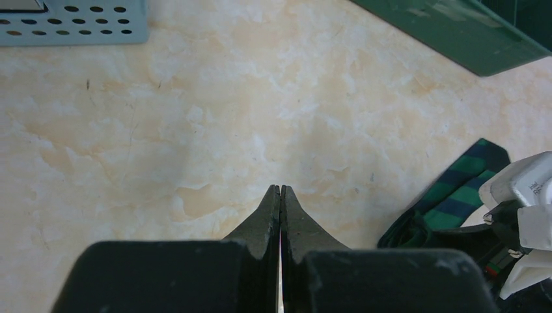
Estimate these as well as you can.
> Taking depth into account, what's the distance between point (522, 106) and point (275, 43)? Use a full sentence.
The actual distance between point (522, 106) and point (275, 43) is close to 0.408 m.
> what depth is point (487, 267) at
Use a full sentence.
The camera's distance to point (487, 267) comes out to 0.175 m.
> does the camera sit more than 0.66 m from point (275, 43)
no
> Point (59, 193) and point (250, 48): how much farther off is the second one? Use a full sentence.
The depth of point (250, 48) exceeds that of point (59, 193) by 0.076 m.
